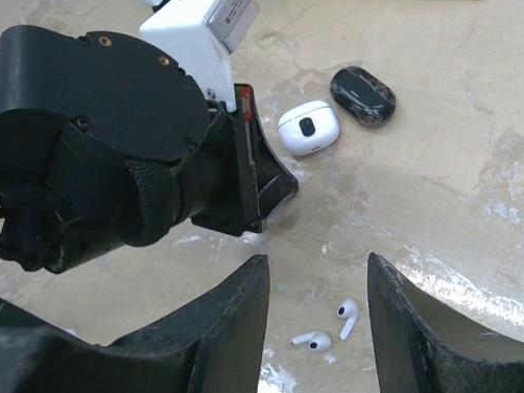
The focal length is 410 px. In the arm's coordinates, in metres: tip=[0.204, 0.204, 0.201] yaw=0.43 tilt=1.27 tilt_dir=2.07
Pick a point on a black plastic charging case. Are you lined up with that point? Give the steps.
Black plastic charging case: at (357, 90)
Where the gripper would land if it went straight down: (375, 326)
Offset right in the picture: about -0.002 m
Offset up in the picture: about 0.197 m
Picture right, in the arm's axes = (cos(yaw), sin(yaw)) = (cos(0.43), sin(0.43)) = (0.909, 0.417)
Picture up, in the arm's axes = (-sin(yaw), cos(yaw)) = (-0.417, 0.909)
Move = offset right * picture right + offset up * picture up = -0.002 * (0.909, 0.417) + 0.197 * (-0.417, 0.909) = (-0.084, 0.178) m
Target = tip + move = (0.204, 0.204) + (-0.084, 0.178) = (0.120, 0.382) m
Distance to move = sqrt((-0.084)^2 + 0.178^2) = 0.197 m
Lined up (within 0.02 m)? 0.197 >= 0.02, so no
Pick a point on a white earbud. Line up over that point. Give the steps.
White earbud: at (348, 311)
Where the gripper would land if it went straight down: (375, 326)
Offset right in the picture: about -0.020 m
Offset up in the picture: about 0.009 m
Picture right, in the arm's axes = (cos(yaw), sin(yaw)) = (cos(0.43), sin(0.43)) = (0.909, 0.417)
Picture up, in the arm's axes = (-sin(yaw), cos(yaw)) = (-0.417, 0.909)
Move = offset right * picture right + offset up * picture up = -0.020 * (0.909, 0.417) + 0.009 * (-0.417, 0.909) = (-0.022, 0.000) m
Target = tip + move = (0.204, 0.204) + (-0.022, 0.000) = (0.182, 0.204) m
Distance to move = sqrt((-0.022)^2 + 0.000^2) = 0.022 m
Lined up already (within 0.02 m)? 0.022 >= 0.02, so no
